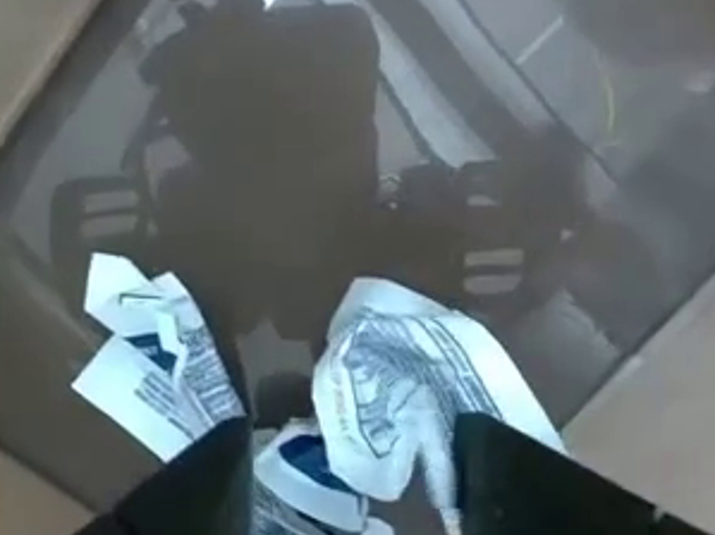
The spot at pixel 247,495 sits 9 centimetres from the camera.
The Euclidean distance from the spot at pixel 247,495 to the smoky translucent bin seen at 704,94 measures 11 centimetres.
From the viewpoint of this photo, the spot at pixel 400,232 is 15 centimetres away.
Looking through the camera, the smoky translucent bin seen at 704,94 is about 15 centimetres away.
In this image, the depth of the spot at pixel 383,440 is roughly 13 centimetres.
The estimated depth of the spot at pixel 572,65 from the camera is 14 centimetres.
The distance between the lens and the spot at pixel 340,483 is 13 centimetres.
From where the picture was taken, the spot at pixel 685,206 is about 15 centimetres away.
